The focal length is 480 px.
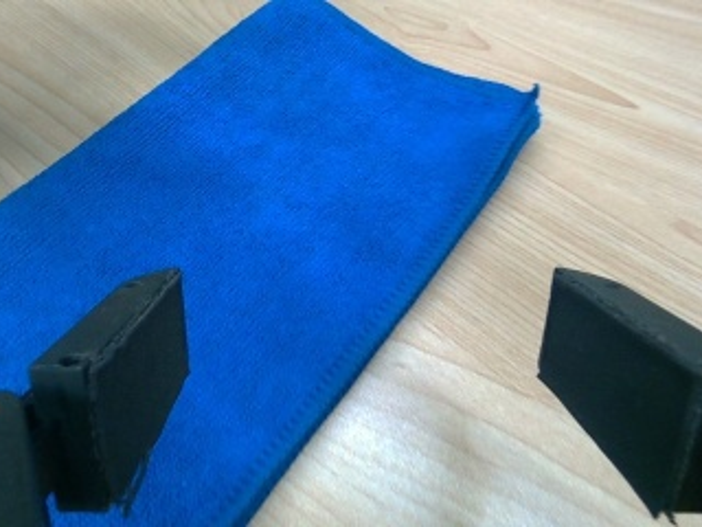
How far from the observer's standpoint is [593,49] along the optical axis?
237mm

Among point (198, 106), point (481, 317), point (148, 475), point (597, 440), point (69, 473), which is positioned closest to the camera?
point (69, 473)

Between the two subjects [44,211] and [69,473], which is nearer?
[69,473]

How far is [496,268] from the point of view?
17.3 cm

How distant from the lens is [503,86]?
207mm

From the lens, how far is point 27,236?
0.172 meters

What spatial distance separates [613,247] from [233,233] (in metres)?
0.139

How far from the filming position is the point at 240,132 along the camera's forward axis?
7.86 inches

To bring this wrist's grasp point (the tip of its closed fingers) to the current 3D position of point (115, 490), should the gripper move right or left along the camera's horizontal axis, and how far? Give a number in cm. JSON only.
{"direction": "left", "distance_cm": 3.7}

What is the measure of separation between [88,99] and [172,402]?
19.1cm

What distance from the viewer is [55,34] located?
24.7 centimetres

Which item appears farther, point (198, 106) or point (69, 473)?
point (198, 106)

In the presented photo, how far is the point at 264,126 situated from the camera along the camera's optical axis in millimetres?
201

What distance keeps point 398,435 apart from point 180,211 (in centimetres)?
11.4

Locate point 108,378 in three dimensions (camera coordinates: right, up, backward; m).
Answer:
(-0.034, -0.016, -0.065)

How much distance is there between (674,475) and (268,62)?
207 mm

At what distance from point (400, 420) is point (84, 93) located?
20.9 centimetres

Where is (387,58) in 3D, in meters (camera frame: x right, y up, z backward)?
(0.016, 0.094, -0.220)

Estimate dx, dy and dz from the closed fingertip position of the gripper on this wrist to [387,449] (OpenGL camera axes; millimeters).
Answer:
(8, -48, -29)

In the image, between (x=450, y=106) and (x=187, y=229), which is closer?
(x=187, y=229)

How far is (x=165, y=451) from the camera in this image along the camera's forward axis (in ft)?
0.444

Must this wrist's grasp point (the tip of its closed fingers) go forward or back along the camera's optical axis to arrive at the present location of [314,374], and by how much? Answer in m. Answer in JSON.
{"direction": "forward", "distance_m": 0.037}

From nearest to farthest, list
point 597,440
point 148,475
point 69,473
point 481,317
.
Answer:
point 69,473
point 597,440
point 148,475
point 481,317

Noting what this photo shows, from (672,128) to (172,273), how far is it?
0.216 m

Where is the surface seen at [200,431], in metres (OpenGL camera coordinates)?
(-0.045, -0.050, -0.139)

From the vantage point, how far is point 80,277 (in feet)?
0.543

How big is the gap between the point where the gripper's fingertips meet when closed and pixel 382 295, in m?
0.052
